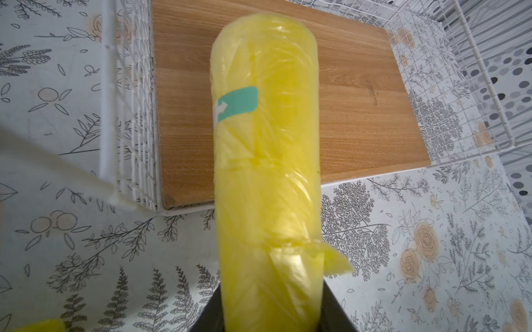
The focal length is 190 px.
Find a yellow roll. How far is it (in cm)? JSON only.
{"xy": [265, 144], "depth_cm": 7.1}
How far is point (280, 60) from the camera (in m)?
0.080
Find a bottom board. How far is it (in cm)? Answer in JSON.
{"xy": [359, 101], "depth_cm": 21.0}
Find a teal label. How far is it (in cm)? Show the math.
Location: (237, 103)
Opposite edges: (213, 112), (258, 95)
Span in the image = sqrt((258 - 213)**2 + (112 - 95)**2) = 48 px
True span ~ 2.1 cm
Depth = focal length * true span / span in the image = 190 * 2.1 / 48 = 8.3 cm
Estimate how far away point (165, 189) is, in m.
0.122
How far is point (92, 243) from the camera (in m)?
0.110
